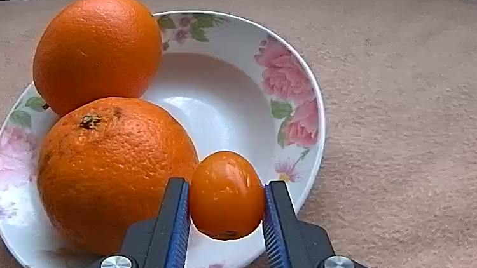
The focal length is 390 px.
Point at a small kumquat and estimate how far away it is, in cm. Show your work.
Position in the image: (225, 194)
Endpoints: (226, 151), (226, 240)
Size in the image = 240 - 151 = 89 px
Physical size ~ 2.7 cm
Depth = focal length * physical size / size in the image = 390 * 2.7 / 89 = 11.8 cm
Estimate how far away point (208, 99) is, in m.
0.225
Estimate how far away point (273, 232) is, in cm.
9.6
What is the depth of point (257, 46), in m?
0.219
